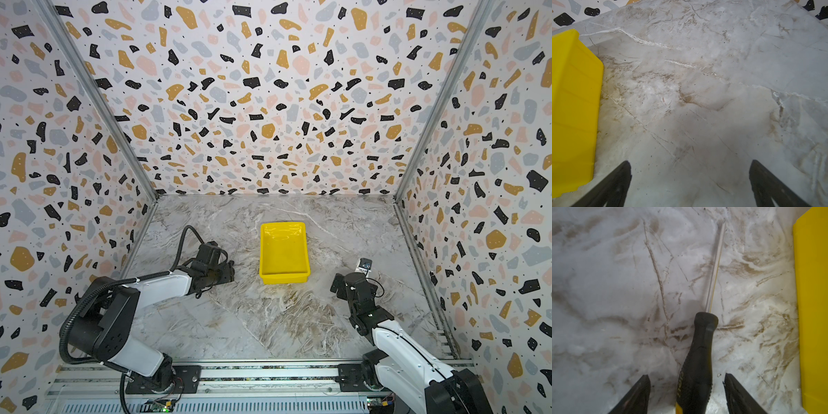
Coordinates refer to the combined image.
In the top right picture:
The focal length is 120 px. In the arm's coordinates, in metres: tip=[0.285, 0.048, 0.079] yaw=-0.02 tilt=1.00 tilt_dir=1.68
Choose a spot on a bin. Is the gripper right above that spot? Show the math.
Bin: at (557, 102)
Going straight down, the gripper lands at: (700, 168)
Offset right in the image ≈ -0.164 m
Offset up in the image ≈ 0.067 m
Image right, in the arm's axes = (cos(yaw), sin(yaw)) = (cos(-0.02), sin(-0.02)) = (1.000, -0.020)
Image up, in the arm's axes = (-sin(yaw), cos(yaw)) = (0.020, 1.000)
Move = offset right · image right + offset up · image up = -0.164 · (1.000, -0.020) + 0.067 · (0.020, 1.000) = (-0.163, 0.070) m
New position = tip + move = (0.285, 0.048) + (-0.163, 0.070) = (0.122, 0.118) m
Length of the move = √((-0.163)² + 0.070²) = 0.177 m
Lined up (within 0.02 m)? 0.177 ≥ 0.02, so no
